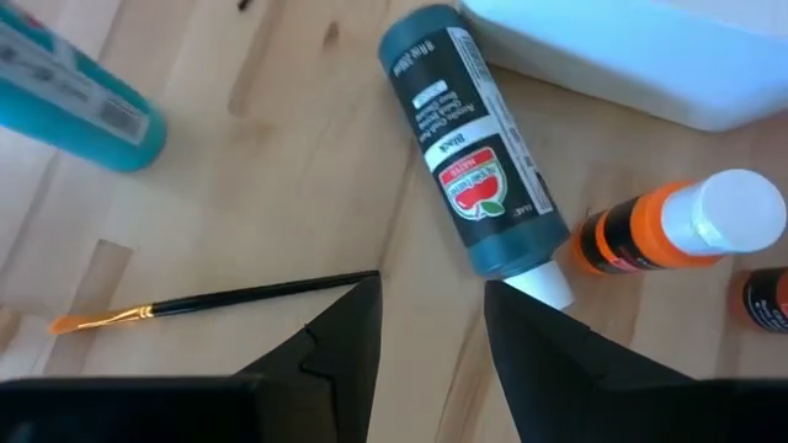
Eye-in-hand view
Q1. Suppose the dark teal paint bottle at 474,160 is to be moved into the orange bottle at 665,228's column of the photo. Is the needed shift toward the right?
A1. Yes.

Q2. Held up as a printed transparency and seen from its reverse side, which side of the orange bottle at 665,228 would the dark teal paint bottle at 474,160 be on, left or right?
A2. Right.

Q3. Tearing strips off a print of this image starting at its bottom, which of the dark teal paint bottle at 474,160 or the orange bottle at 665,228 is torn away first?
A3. The orange bottle.

